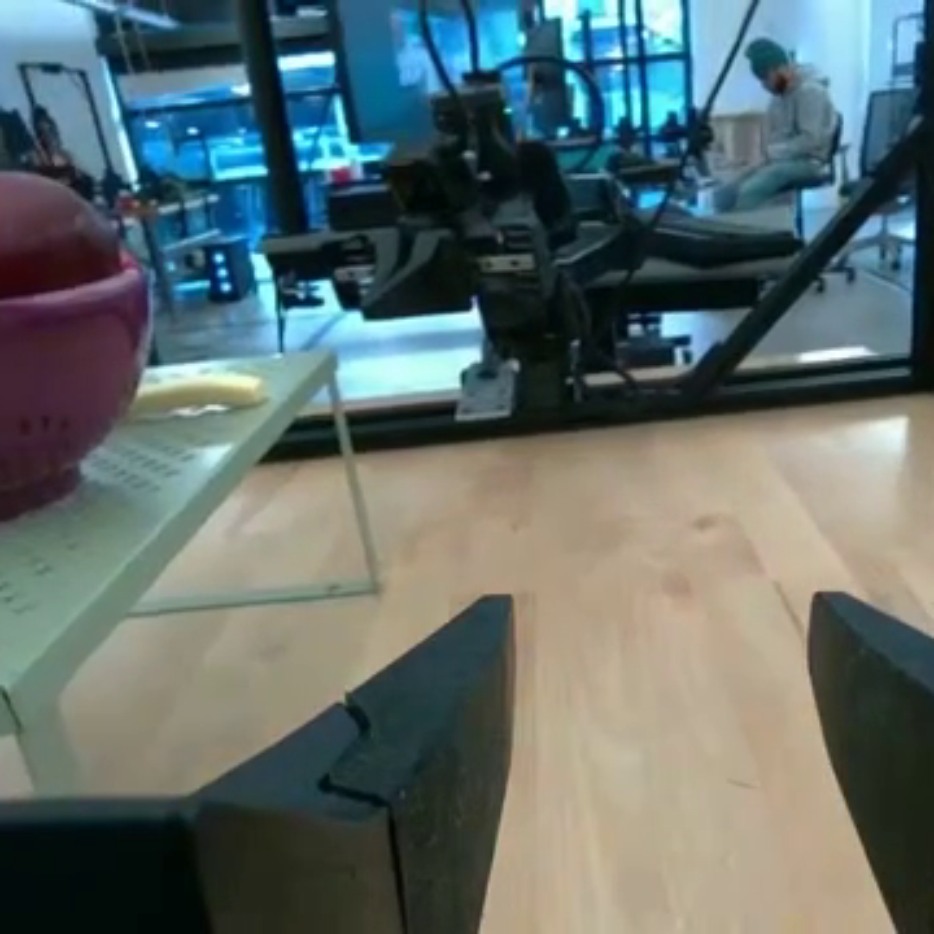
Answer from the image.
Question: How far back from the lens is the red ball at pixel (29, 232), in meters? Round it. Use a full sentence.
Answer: In this image, the depth of the red ball at pixel (29, 232) is roughly 0.25 m.

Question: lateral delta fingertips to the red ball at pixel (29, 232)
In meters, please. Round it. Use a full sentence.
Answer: Laterally, the red ball at pixel (29, 232) lies away from the gripper tips by 0.18 m to the left.

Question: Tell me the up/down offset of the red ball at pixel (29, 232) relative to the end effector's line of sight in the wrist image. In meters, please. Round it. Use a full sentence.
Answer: Relative to where the jaws point in the wrist view, the red ball at pixel (29, 232) is 0.04 m up.

